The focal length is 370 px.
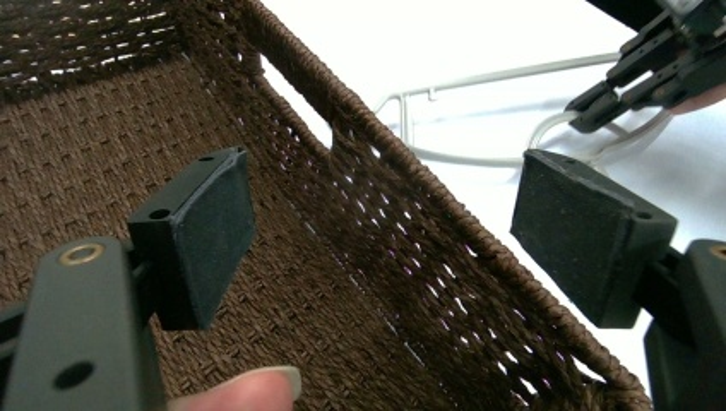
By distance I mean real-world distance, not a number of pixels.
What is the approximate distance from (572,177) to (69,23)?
34.1cm

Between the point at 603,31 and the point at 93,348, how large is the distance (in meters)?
0.630

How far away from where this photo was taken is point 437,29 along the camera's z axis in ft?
1.400

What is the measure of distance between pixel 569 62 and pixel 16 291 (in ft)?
1.746

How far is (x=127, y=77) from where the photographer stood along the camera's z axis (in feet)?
0.983

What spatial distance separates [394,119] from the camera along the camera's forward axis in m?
0.330

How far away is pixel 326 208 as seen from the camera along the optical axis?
0.752 feet

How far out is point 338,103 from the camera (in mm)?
169

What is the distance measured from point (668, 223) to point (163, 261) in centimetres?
10.0

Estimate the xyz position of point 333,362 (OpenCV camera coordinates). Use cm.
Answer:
(-1.7, 8.9, 21.1)

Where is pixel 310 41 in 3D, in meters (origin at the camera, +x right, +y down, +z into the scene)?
(-0.053, -0.165, 0.373)

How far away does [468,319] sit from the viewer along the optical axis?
6.40 inches

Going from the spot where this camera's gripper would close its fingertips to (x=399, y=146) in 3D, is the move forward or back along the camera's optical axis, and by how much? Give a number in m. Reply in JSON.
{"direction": "forward", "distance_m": 0.046}

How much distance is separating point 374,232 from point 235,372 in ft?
0.351

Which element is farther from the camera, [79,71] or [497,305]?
[79,71]

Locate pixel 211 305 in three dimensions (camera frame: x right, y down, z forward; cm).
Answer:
(-3.5, 2.3, 8.5)

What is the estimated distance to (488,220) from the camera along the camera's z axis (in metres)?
0.287

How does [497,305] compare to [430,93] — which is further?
[430,93]

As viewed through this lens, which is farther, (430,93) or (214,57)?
(430,93)

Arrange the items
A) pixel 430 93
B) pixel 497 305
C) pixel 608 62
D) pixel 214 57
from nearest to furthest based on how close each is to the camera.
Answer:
pixel 497 305, pixel 214 57, pixel 430 93, pixel 608 62

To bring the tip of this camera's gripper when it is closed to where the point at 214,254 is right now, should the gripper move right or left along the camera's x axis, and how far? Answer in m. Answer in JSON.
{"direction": "left", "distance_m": 0.039}

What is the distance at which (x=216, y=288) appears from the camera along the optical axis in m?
0.088

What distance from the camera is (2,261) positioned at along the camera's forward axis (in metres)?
0.209

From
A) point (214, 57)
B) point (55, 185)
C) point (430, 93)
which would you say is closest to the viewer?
point (55, 185)

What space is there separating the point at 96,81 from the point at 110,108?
1.31 inches

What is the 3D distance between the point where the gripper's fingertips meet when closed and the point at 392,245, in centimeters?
8.3

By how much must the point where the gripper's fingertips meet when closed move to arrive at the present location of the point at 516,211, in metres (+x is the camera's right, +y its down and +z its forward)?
(0.042, 0.006, 0.007)
